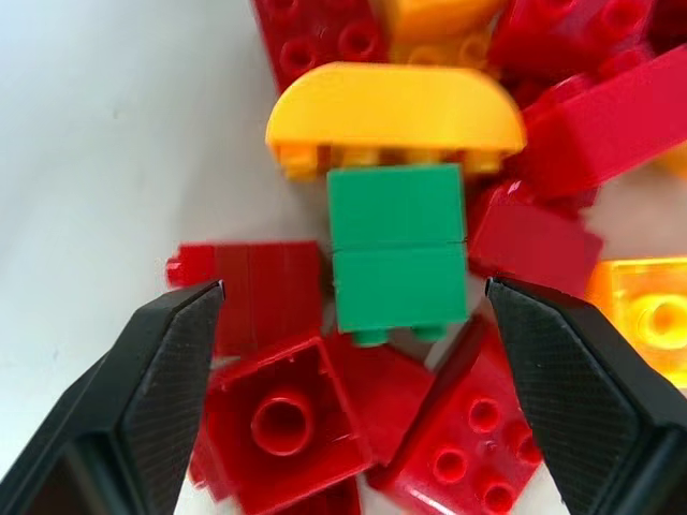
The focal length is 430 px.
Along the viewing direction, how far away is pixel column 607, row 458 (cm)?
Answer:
6.2
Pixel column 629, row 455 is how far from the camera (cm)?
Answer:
5.8
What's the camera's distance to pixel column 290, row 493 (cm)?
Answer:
9.3
